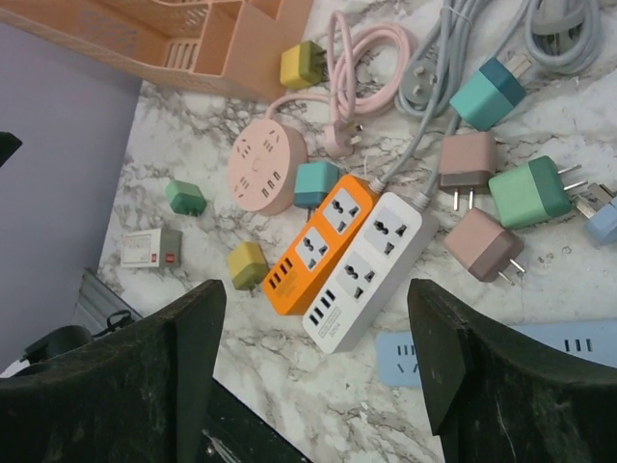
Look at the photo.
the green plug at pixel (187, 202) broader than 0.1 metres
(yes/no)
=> no
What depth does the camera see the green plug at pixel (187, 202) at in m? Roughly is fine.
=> 0.56 metres
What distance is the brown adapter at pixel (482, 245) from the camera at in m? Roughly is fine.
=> 0.31 metres
